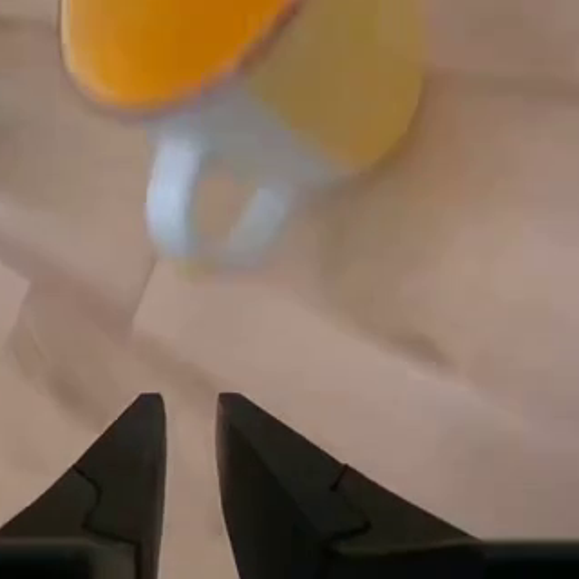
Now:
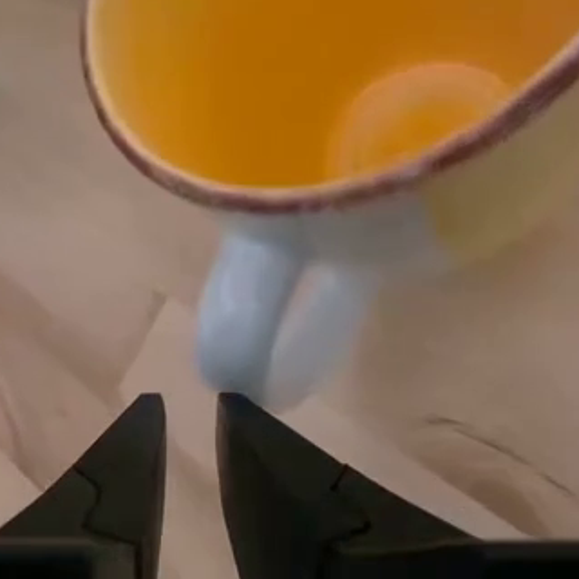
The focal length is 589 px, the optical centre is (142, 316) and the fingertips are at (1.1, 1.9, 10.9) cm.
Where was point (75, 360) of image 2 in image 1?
[96, 312]
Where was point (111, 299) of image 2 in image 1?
[120, 258]
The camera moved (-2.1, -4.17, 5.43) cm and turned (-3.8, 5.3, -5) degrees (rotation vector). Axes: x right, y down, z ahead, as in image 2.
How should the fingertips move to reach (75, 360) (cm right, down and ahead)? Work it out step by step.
In image 1: (96, 312)
Lens distortion: small
Without the rotation = (96, 312) rotated by (3.8, -5.3, 5) degrees = (43, 266)
Shift in y = 266 - 360 = -94 px
Pixels from centre = 266 - 316 = -50 px
Depth = (focal length · move down - pixels from centre · move ahead) / shift = (589 · (-4.17) - (-50) · 5.43) / (-94) = (-2456.13 - (-271.5)) / (-94) = -2184.63 / (-94) = 23.2 cm
Right of the camera = (x - centre x) · depth / focal length = (75 - 142) · 23.2 / 589 = -2.6 cm
Down from the camera = (y - centre y) · depth / focal length = (360 - 316) · 23.2 / 589 = 1.7 cm
From the fingertips = (right, down, depth) - fingertips = (-2.6, 1.7, 23.2) - (1.1, 1.9, 10.9) = (-3.7, -0.2, 12.3) cm
Would the fingertips close on that exact spot? no
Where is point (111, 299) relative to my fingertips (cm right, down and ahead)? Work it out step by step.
In image 1: (120, 258)
Lens distortion: small
Without the rotation = (120, 258) rotated by (3.8, -5.3, 5) degrees = (72, 214)
Shift in y = 214 - 299 = -85 px
Pixels from centre = 214 - 316 = -102 px
Depth = (focal length · move down - pixels from centre · move ahead) / shift = (589 · (-4.17) - (-102) · 5.43) / (-85) = (-2456.13 - (-553.86)) / (-85) = -1902.27 / (-85) = 22.4 cm
Right of the camera = (x - centre x) · depth / focal length = (111 - 142) · 22.4 / 589 = -1.2 cm
Down from the camera = (y - centre y) · depth / focal length = (299 - 316) · 22.4 / 589 = -0.6 cm
From the fingertips = (right, down, depth) - fingertips = (-1.2, -0.6, 22.4) - (1.1, 1.9, 10.9) = (-2.3, -2.5, 11.5) cm
Would the fingertips close on that exact spot? no
